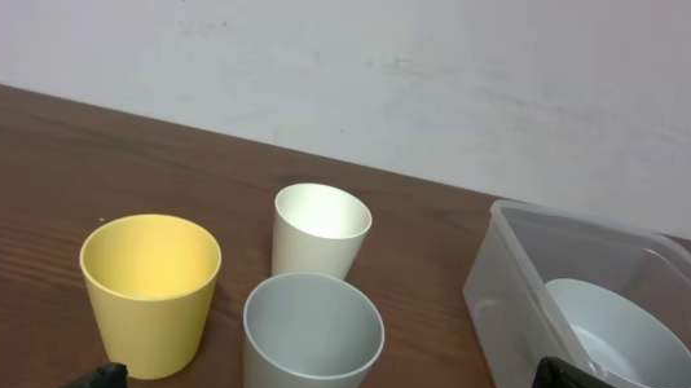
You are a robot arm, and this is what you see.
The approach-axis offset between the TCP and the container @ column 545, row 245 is 269 mm.
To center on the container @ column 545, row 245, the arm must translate right.
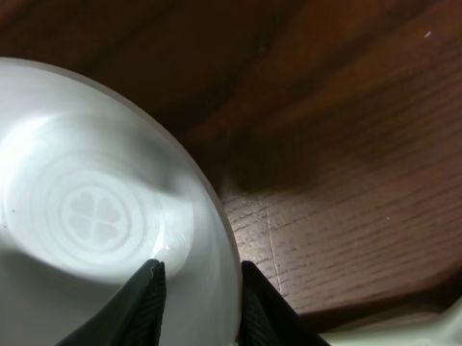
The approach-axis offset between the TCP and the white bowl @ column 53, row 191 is 32 mm.
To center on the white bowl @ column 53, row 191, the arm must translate left.
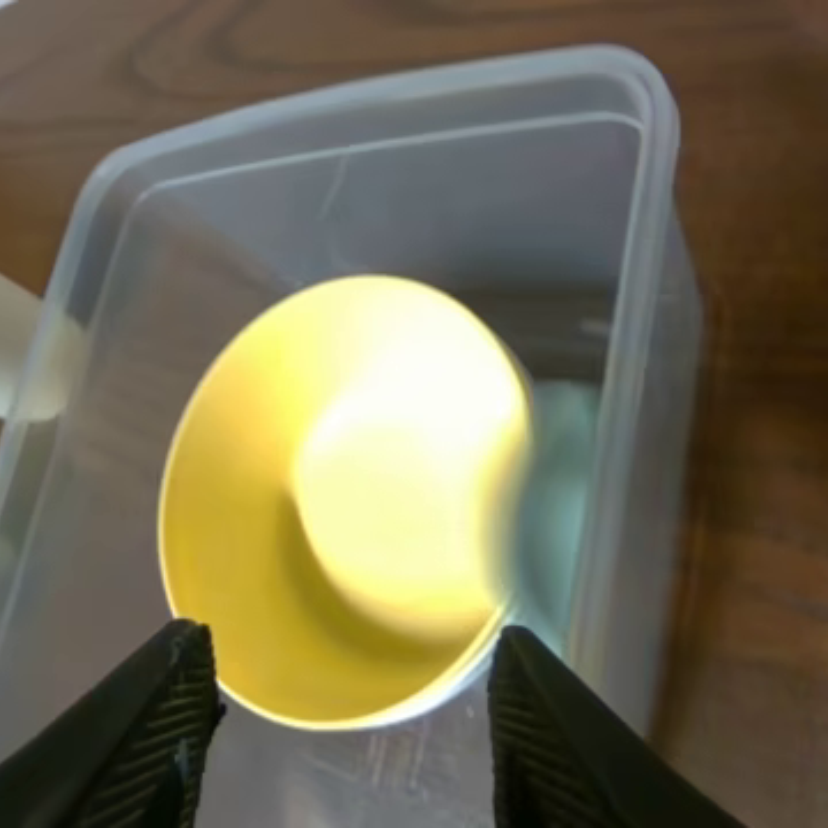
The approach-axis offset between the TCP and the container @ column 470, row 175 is 113 mm.
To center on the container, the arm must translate right.
